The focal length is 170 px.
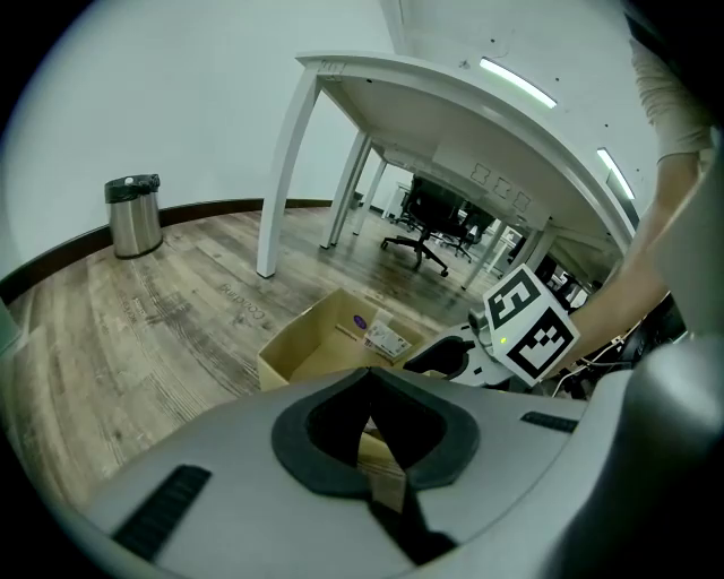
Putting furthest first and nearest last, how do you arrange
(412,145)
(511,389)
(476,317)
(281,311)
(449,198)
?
1. (449,198)
2. (412,145)
3. (281,311)
4. (476,317)
5. (511,389)

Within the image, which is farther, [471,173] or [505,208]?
[505,208]

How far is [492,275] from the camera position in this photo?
303.2 centimetres

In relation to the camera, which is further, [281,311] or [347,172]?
[347,172]

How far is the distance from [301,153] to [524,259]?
1.880 meters

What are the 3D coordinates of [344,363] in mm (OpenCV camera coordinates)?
(-56, 208, 436)

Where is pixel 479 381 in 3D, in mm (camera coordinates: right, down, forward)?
(108, 91, 133)

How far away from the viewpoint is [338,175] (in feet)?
6.591

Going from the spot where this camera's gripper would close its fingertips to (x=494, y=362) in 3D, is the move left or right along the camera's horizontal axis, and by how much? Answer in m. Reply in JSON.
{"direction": "right", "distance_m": 0.117}

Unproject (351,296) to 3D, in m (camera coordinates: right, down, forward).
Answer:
(-0.038, 0.028, 0.466)

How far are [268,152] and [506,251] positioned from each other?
4.497 metres

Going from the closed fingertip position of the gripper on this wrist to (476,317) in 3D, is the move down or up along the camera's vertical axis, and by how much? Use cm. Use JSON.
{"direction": "up", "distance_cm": 2.1}

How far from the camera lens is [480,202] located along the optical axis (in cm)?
95.3

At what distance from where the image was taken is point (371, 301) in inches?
29.59

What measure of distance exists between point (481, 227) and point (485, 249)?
1664 millimetres

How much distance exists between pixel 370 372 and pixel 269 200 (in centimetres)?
56.5

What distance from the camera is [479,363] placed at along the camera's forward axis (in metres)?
0.148

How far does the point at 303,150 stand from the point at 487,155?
1458mm

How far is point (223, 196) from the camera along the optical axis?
845mm

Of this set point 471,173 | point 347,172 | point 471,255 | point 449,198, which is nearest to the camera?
point 471,173

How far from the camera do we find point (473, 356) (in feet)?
0.525

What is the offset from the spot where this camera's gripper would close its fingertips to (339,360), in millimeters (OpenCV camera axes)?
(-76, 146, 329)

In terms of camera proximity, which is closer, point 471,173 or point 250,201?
point 471,173

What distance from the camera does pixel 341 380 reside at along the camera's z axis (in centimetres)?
8.6

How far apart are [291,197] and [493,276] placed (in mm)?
3742

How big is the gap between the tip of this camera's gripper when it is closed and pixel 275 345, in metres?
0.234

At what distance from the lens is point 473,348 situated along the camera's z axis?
0.168 metres
